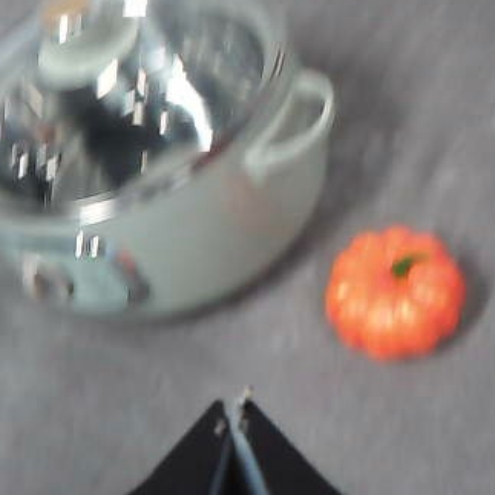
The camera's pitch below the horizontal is 50°.
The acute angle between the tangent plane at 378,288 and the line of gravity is 82°.
